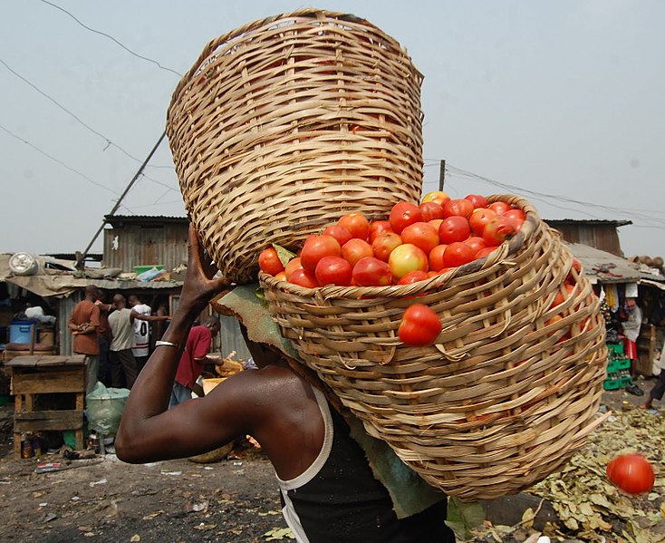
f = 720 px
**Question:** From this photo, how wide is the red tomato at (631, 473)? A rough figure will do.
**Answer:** My estimate is 0.07 metres.

